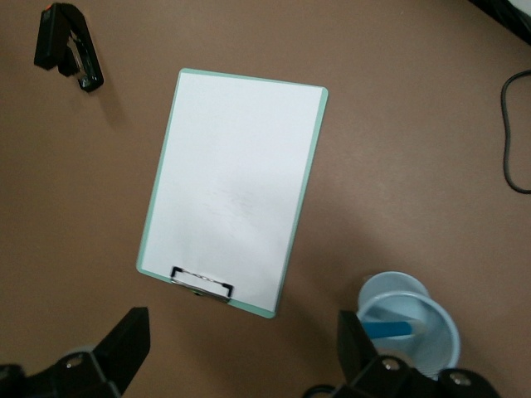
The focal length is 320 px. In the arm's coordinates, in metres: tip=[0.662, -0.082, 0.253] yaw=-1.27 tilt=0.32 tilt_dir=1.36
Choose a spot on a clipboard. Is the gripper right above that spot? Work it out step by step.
Clipboard: pixel (242, 133)
Spot straight below the gripper: (313, 254)
Offset right in the picture ~ -0.094 m
Offset up in the picture ~ 0.162 m
Picture right, in the arm's axes = (cos(yaw), sin(yaw)) = (cos(-1.27), sin(-1.27)) = (0.296, -0.955)
Picture up, in the arm's axes = (-sin(yaw), cos(yaw)) = (0.955, 0.296)
Move = offset right * picture right + offset up * picture up = -0.094 * (0.296, -0.955) + 0.162 * (0.955, 0.296) = (0.127, 0.138) m
Goal = tip + move = (0.662, -0.082) + (0.127, 0.138) = (0.789, 0.056) m
Length of the move = sqrt(0.127**2 + 0.138**2) = 0.188 m
Lined up (within 0.02 m)? 0.188 >= 0.02, so no
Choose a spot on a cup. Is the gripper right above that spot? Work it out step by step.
Cup: pixel (436, 351)
Spot straight below the gripper: (313, 254)
Offset right in the picture ~ 0.125 m
Offset up in the picture ~ -0.083 m
Picture right, in the arm's axes = (cos(yaw), sin(yaw)) = (cos(-1.27), sin(-1.27)) = (0.296, -0.955)
Picture up, in the arm's axes = (-sin(yaw), cos(yaw)) = (0.955, 0.296)
Move = offset right * picture right + offset up * picture up = 0.125 * (0.296, -0.955) + (-0.083) * (0.955, 0.296) = (-0.042, -0.144) m
Goal = tip + move = (0.662, -0.082) + (-0.042, -0.144) = (0.620, -0.226) m
Length of the move = sqrt((-0.042)**2 + (-0.144)**2) = 0.150 m
Lined up (within 0.02 m)? 0.150 >= 0.02, so no
